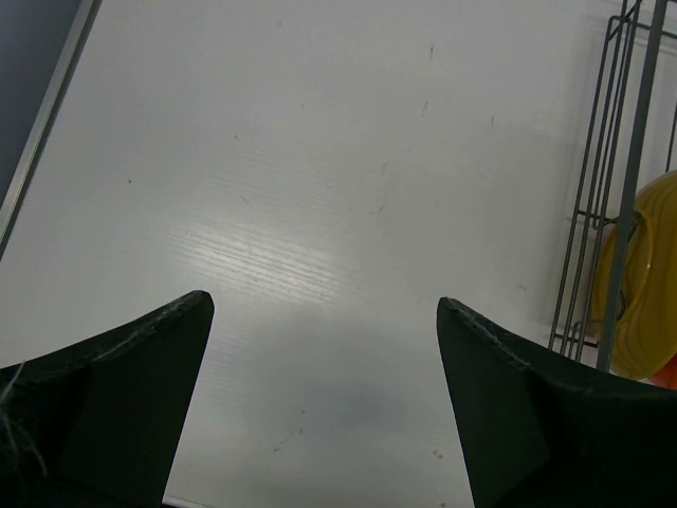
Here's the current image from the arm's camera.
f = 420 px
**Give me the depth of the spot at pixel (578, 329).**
357 millimetres

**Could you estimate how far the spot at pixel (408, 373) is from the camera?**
347 millimetres

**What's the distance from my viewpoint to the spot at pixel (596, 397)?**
59 millimetres

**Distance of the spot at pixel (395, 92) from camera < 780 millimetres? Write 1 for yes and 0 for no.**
1

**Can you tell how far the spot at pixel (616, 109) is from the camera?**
385 millimetres

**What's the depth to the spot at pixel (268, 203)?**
354 millimetres

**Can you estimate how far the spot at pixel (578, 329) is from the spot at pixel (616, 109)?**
210 millimetres

